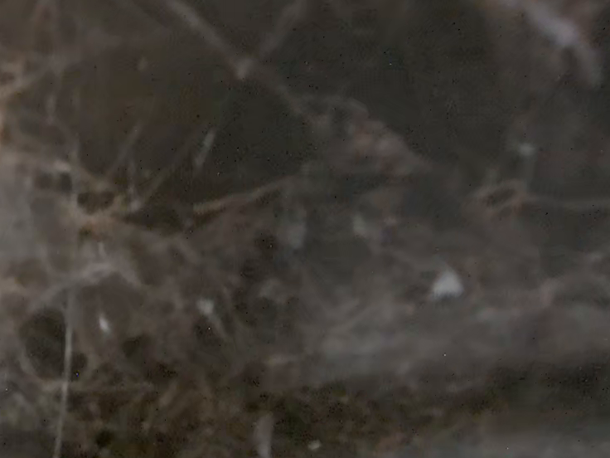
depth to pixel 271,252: 7.4 cm
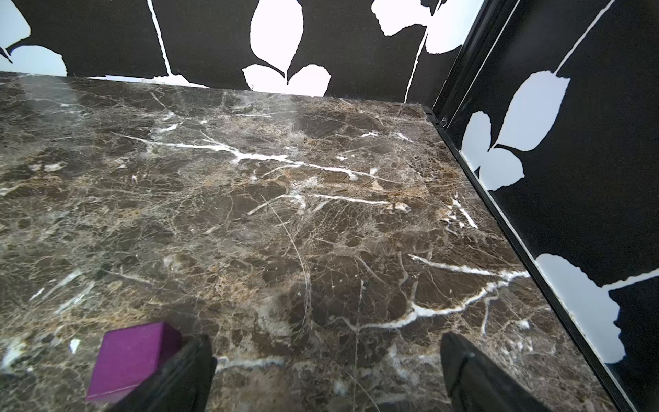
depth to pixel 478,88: 36.1 cm
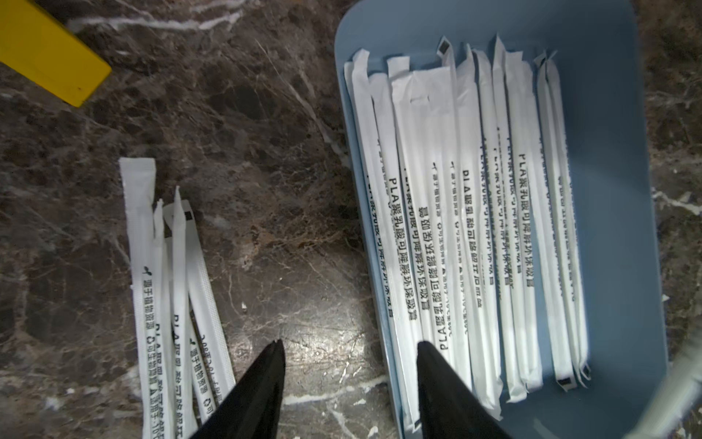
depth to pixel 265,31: 15.3 cm
